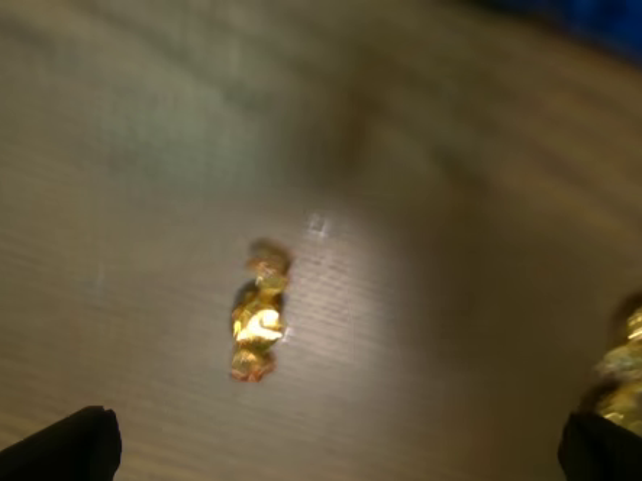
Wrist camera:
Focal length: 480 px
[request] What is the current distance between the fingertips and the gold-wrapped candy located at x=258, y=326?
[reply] The separation between the fingertips and the gold-wrapped candy located at x=258, y=326 measures 0.118m.
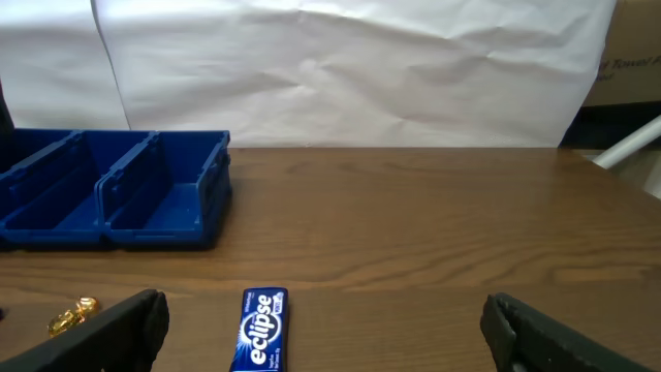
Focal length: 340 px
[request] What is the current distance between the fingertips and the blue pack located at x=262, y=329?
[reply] The separation between the fingertips and the blue pack located at x=262, y=329 measures 0.184m.
